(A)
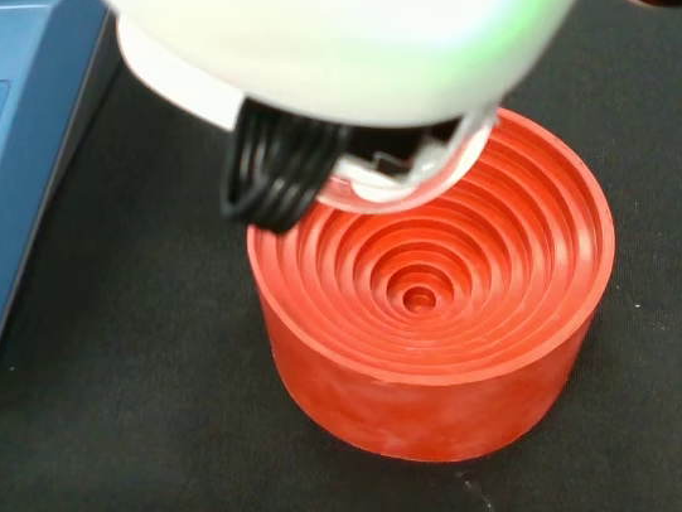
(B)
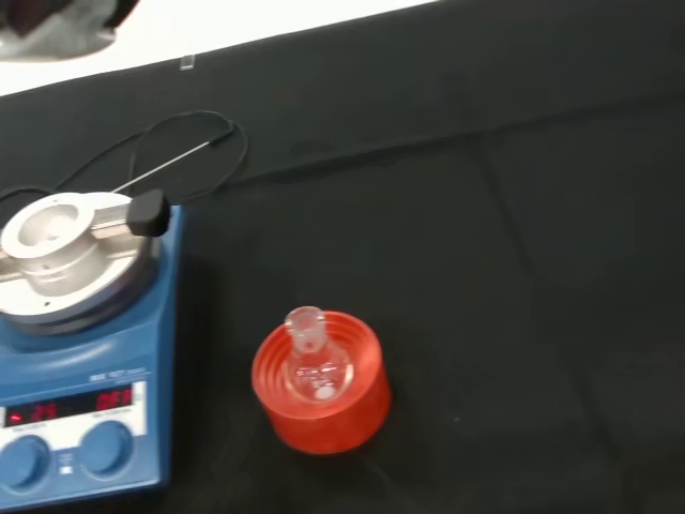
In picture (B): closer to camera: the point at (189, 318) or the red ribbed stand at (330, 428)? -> red ribbed stand at (330, 428)
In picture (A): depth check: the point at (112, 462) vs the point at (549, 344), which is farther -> point at (112, 462)
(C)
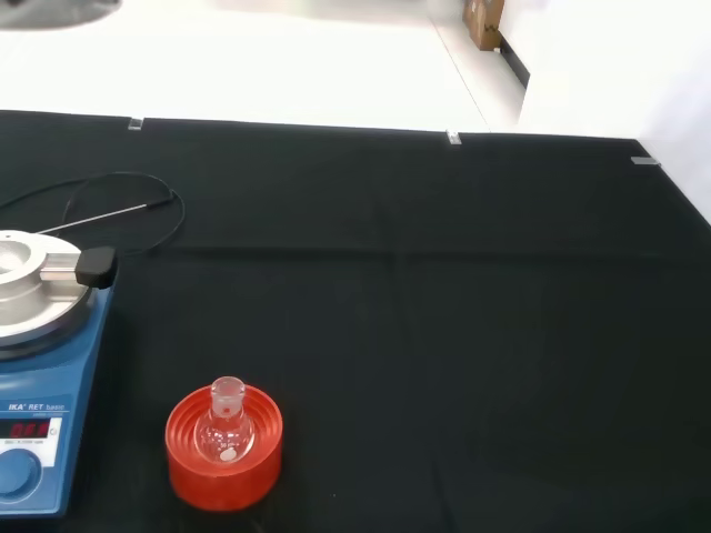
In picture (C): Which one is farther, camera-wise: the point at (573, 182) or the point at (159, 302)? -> point at (573, 182)
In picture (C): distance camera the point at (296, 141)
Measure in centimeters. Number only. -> 104.5
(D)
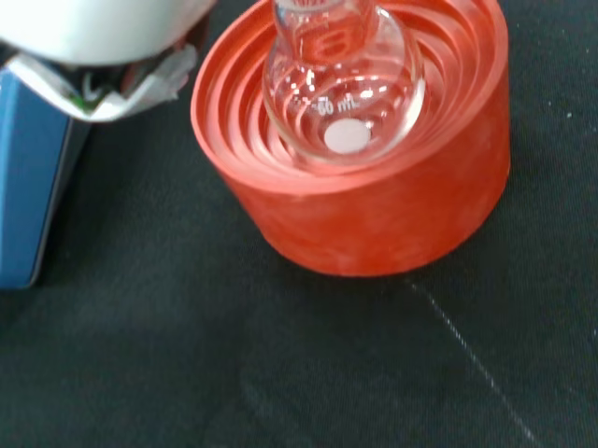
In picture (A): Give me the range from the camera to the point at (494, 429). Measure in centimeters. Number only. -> 20.1
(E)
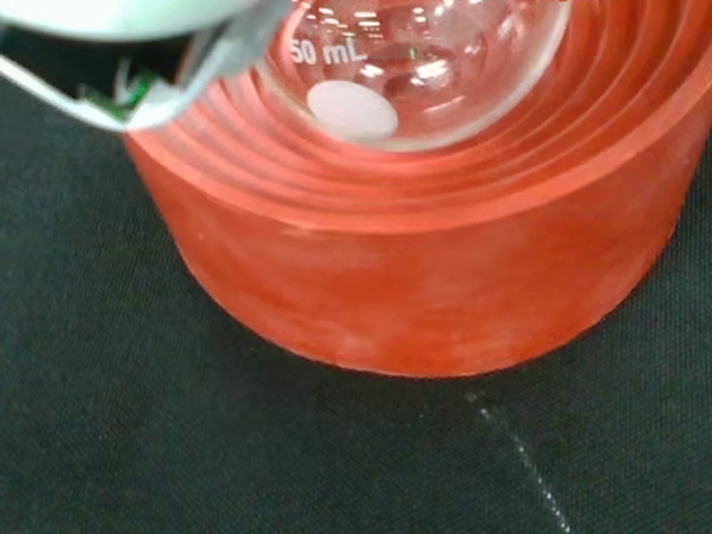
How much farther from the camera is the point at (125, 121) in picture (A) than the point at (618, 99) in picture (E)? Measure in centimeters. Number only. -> 15.3
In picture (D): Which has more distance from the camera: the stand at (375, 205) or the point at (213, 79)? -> point at (213, 79)
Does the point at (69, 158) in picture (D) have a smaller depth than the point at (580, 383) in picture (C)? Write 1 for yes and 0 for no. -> 1
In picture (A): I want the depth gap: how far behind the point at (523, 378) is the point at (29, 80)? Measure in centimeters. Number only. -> 4.5
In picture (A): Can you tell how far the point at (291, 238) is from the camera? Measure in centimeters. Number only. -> 20.8
